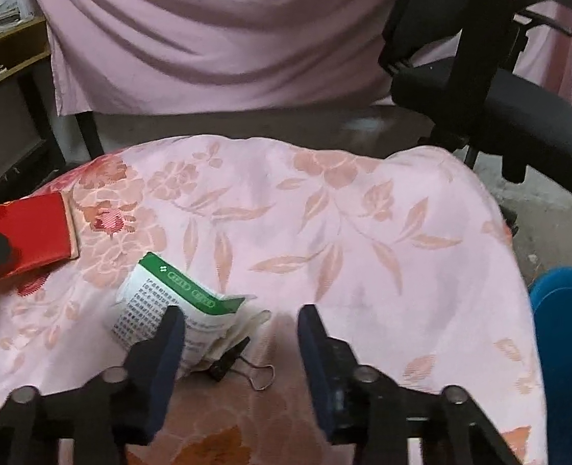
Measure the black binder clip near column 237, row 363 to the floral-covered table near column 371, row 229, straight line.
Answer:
3.7 inches.
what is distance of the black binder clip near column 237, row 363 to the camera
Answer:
4.8 inches.
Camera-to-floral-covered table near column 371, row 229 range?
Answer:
6.3 inches.
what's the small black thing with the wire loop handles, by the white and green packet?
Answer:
a binder clip
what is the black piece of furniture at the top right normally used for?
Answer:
It's a chair, used for sitting on.
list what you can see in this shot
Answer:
A floral-covered table, a white and green packet, a black clip, a red object, a black chair, a pink cloth in the back, part of something blue and the black gripper fingers.
